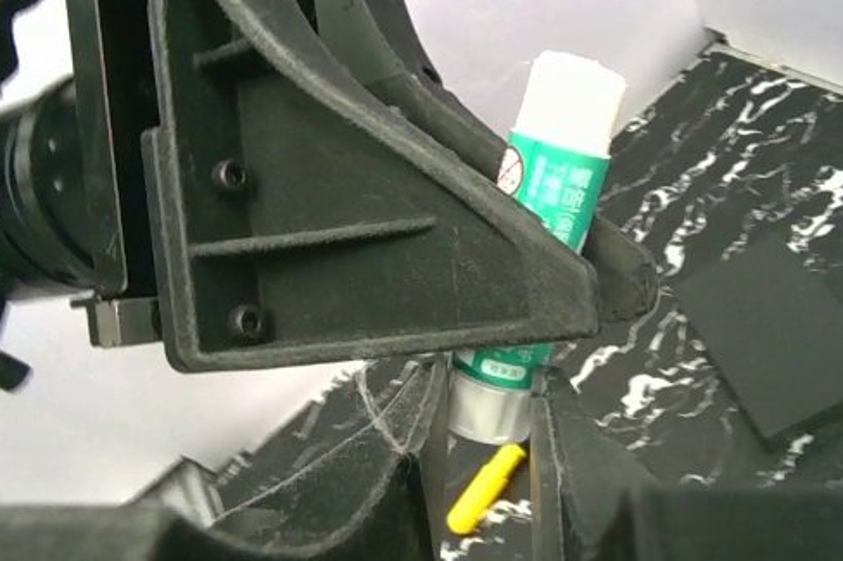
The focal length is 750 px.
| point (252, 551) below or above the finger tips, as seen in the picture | below |
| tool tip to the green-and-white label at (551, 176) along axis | 2.1 cm |
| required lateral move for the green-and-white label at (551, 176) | right |
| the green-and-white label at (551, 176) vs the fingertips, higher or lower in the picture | higher |
